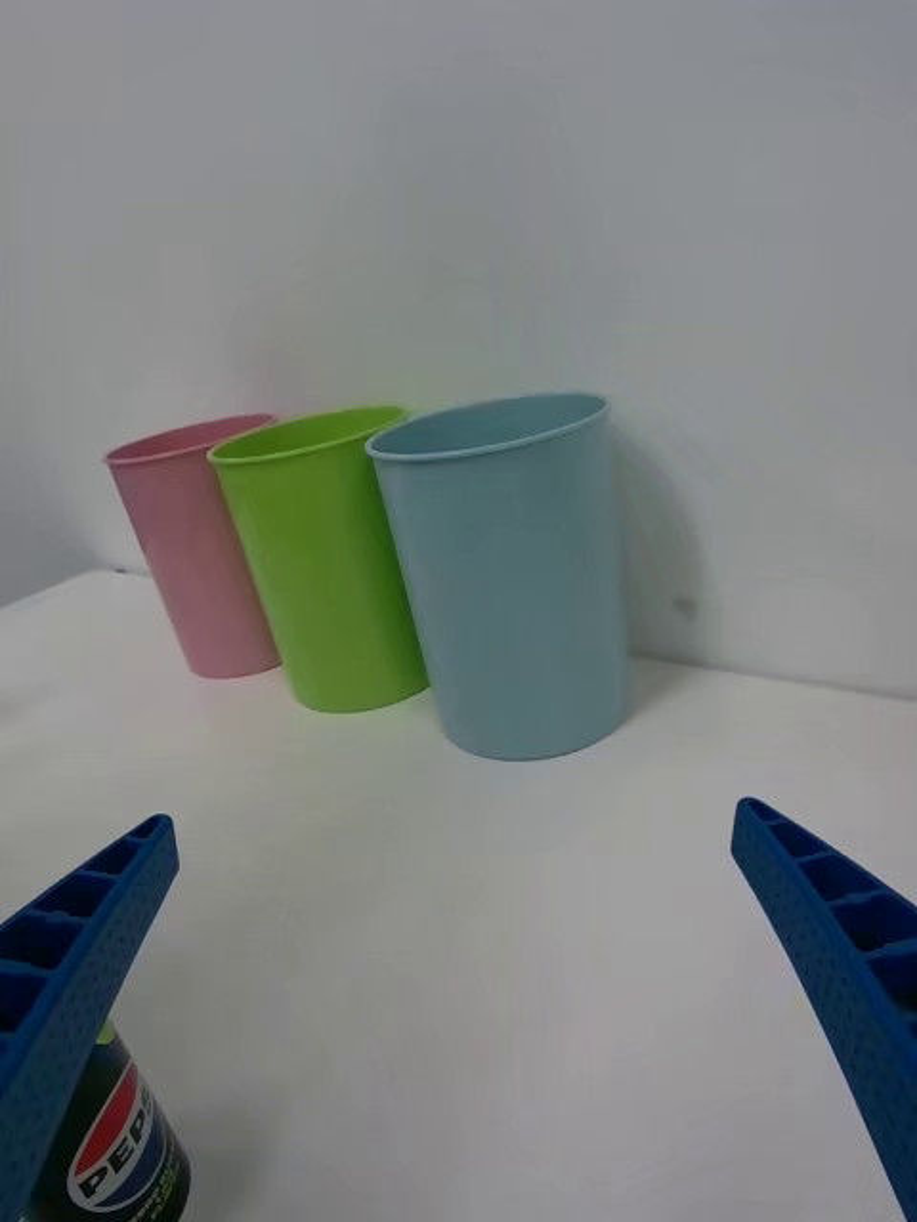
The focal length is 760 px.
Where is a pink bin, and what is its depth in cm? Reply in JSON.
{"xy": [191, 545], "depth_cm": 67.5}
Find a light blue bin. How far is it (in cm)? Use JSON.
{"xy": [511, 569], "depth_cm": 46.4}
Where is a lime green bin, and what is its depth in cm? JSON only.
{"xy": [327, 556], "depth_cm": 57.4}
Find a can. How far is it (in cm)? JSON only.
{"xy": [130, 1154], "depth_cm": 26.9}
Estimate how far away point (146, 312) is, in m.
0.814
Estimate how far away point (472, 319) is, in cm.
58.2
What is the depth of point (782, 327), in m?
0.458
